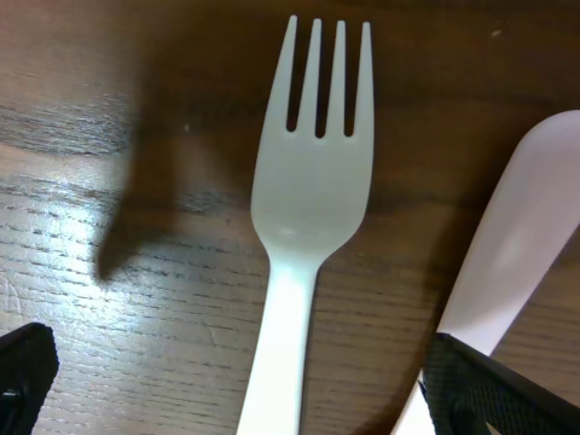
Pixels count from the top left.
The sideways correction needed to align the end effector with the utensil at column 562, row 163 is 0.07 meters to the right.
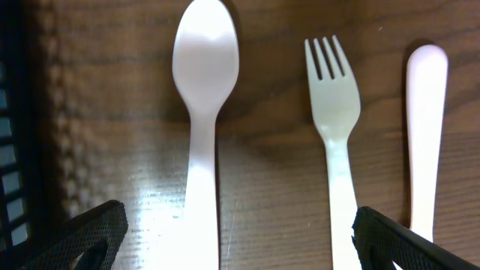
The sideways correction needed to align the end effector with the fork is 0.05 meters to the right.
